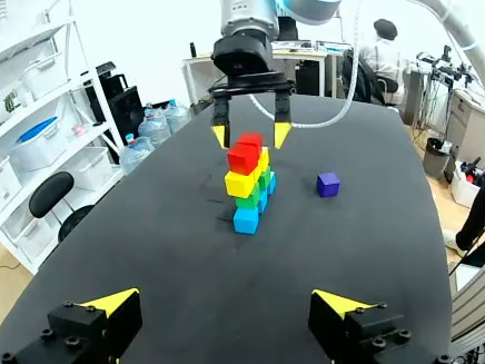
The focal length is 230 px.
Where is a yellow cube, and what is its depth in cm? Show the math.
Position in the image: (239, 185)
Opposite edges: (226, 185), (255, 183)
Apparent span = sqrt((255 - 226)^2 + (185 - 183)^2) = 29 px
Physical span: about 4.1 cm
Depth = focal length * physical span / apparent span = 230 * 4.1 / 29 = 32.5 cm
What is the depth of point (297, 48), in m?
2.173
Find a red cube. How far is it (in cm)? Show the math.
Position in the image: (241, 157)
Opposite edges: (228, 159), (257, 159)
Apparent span = 257 - 228 = 29 px
Physical span: about 4.0 cm
Depth = focal length * physical span / apparent span = 230 * 4.0 / 29 = 31.7 cm
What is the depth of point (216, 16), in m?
2.737
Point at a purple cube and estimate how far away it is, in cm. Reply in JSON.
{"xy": [328, 180], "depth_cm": 37.2}
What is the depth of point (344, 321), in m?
0.068
